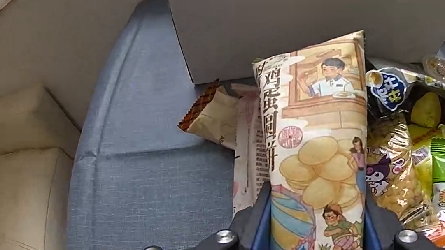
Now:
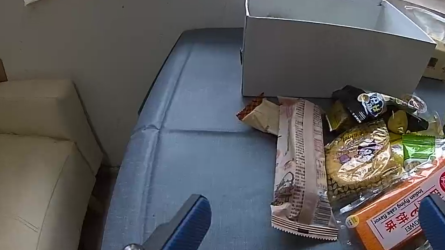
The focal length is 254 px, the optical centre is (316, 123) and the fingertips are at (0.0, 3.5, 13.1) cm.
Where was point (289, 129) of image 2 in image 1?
[248, 145]
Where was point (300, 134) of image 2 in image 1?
[264, 156]
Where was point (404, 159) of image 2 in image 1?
[433, 181]
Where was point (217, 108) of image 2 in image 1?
[163, 111]
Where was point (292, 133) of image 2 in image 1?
[251, 153]
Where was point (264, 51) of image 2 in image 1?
[202, 18]
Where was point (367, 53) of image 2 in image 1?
out of view
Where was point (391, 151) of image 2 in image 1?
[414, 165]
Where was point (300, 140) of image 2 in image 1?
[264, 166]
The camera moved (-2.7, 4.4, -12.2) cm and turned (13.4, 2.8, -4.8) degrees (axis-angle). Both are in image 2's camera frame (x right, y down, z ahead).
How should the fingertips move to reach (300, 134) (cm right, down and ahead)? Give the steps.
Match in image 1: (264, 156)
Lens distortion: small
Corrected for the turn = (264, 156) rotated by (-13.4, -2.8, 4.8) degrees = (242, 215)
Disparity in y = 215 - 134 = 81 px
Pixels from centre = 215 - 123 = 92 px
Depth = (focal length * move down - pixels from centre * move ahead) / disparity = (254 * 4.4 - 92 * (-12.2)) / 81 = (1117.6 - (-1122.4)) / 81 = 2240 / 81 = 27.7 cm
Right of the camera = (x - centre x) * depth / focal length = (300 - 316) * 27.7 / 254 = -1.7 cm
Down from the camera = (y - centre y) * depth / focal length = (134 - 123) * 27.7 / 254 = 1.2 cm
Offset = (right, down, depth) - fingertips = (-1.7, 1.2, 27.7) - (0.0, 3.5, 13.1) = (-1.7, -2.3, 14.6) cm
Between the fingers? no
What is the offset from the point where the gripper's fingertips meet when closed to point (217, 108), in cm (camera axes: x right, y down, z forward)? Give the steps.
Match in image 1: (163, 111)
Lens distortion: too large to triangulate
Depth: about 32.4 cm
Right of the camera: about -13.3 cm
Down from the camera: about -2.0 cm
Offset = (right, down, depth) - fingertips = (-13.3, -2.0, 32.4) - (0.0, 3.5, 13.1) = (-13.3, -5.5, 19.3) cm
Between the fingers? no
